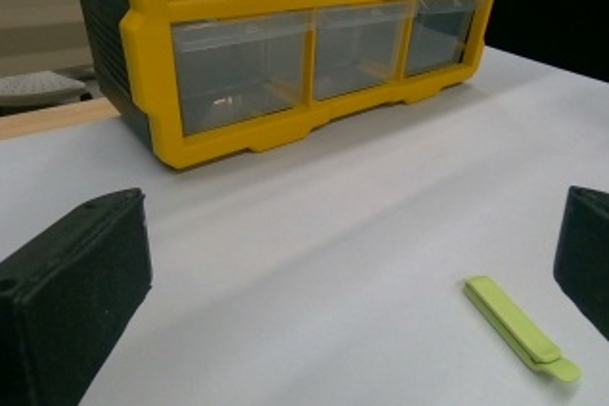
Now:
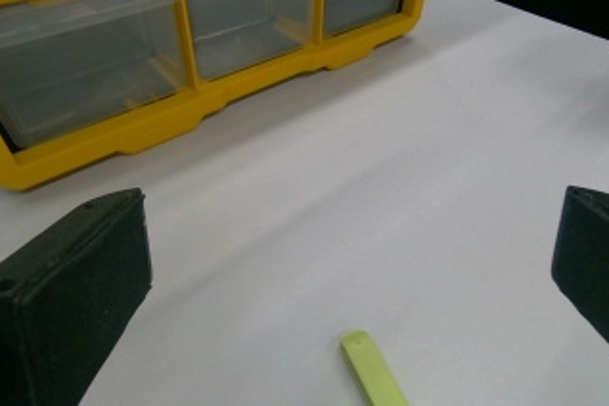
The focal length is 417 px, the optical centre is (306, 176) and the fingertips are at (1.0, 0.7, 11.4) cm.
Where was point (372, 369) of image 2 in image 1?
[498, 299]
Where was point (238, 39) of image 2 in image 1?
[327, 77]
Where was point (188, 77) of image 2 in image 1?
[305, 95]
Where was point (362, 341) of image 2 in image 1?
[486, 281]
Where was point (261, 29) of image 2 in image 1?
[346, 70]
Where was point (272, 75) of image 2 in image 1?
[364, 102]
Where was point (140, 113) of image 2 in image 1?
[266, 119]
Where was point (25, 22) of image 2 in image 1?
[217, 33]
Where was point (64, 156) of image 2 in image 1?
[214, 144]
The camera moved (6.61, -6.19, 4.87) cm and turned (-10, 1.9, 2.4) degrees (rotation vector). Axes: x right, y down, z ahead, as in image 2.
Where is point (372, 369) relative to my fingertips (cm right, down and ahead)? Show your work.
Same point in image 1: (498, 299)
Lens distortion: small
With the camera's turn undone = (498, 299) rotated by (10, -1.9, -2.4) degrees = (479, 214)
Disparity in y = 214 - 369 = -155 px
Pixels from centre = 214 - 176 = 38 px
Depth = (focal length * move down - pixels from centre * move ahead) / disparity = (417 * (-6.19) - 38 * 4.87) / (-155) = (-2581.23 - 185.06) / (-155) = -2766.29 / (-155) = 17.8 cm
Right of the camera = (x - centre x) * depth / focal length = (372 - 306) * 17.8 / 417 = 2.8 cm
Down from the camera = (y - centre y) * depth / focal length = (369 - 176) * 17.8 / 417 = 8.2 cm
From the fingertips = (right, down, depth) - fingertips = (2.8, 8.2, 17.8) - (1.0, 0.7, 11.4) = (1.8, 7.5, 6.4) cm
Is that point where the fingertips would close? no
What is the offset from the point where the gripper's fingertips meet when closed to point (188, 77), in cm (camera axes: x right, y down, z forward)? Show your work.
Same point in image 1: (305, 95)
Lens distortion: small
With the camera's turn undone = (305, 95) rotated by (10, -1.9, -2.4) degrees = (286, 16)
Disparity in x = 286 - 188 = 98 px
Pixels from centre = 286 - 306 = -20 px
Depth = (focal length * move right - pixels from centre * move ahead) / disparity = (417 * 6.61 - (-20) * 4.87) / 98 = (2756.37 - (-97.4)) / 98 = 2853.77 / 98 = 29.1 cm
Right of the camera = (x - centre x) * depth / focal length = (188 - 306) * 29.1 / 417 = -8.2 cm
Down from the camera = (y - centre y) * depth / focal length = (77 - 176) * 29.1 / 417 = -6.9 cm
From the fingertips = (right, down, depth) - fingertips = (-8.2, -6.9, 29.1) - (1.0, 0.7, 11.4) = (-9.2, -7.6, 17.7) cm
Is that point where the fingertips would close? no
